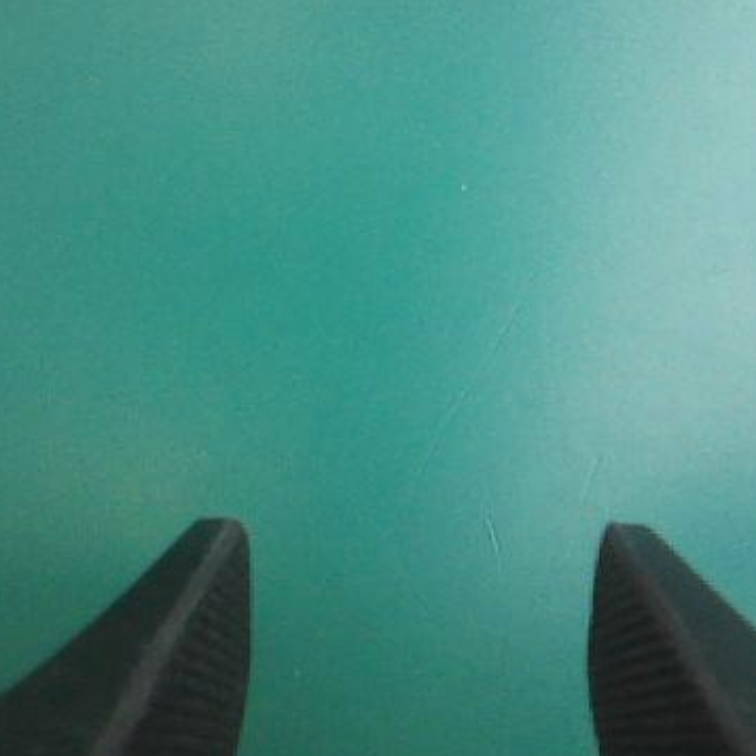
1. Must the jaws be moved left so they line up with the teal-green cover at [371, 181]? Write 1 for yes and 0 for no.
1
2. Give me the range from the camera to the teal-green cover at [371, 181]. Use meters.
0.317m.
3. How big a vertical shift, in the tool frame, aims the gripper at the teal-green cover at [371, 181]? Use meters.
Up 0.001m.
